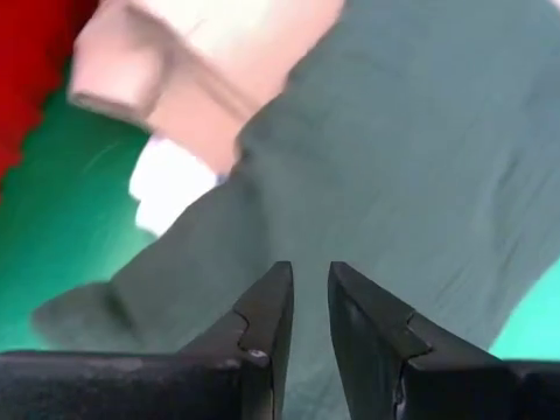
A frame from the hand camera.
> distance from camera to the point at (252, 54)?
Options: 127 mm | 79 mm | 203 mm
203 mm
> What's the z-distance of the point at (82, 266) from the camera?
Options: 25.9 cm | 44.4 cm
25.9 cm
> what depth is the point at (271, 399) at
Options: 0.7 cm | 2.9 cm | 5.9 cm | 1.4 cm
5.9 cm
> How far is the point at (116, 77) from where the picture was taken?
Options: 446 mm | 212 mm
212 mm
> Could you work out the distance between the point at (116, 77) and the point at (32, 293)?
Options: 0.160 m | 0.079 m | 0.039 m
0.160 m
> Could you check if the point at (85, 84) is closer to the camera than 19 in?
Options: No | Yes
Yes
